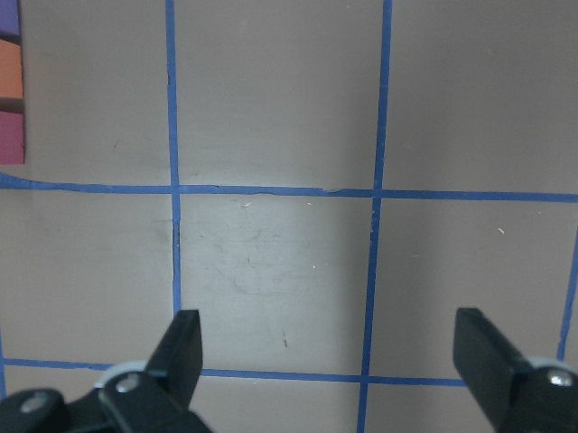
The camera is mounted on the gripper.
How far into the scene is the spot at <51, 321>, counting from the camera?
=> Approximately 0.542m.
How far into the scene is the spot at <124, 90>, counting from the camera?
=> Approximately 0.486m.
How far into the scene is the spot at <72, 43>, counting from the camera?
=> Approximately 0.479m.
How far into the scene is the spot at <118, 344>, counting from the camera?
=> Approximately 0.544m.
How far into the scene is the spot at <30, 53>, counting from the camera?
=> Approximately 0.483m.
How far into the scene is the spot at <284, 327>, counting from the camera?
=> Approximately 0.530m.
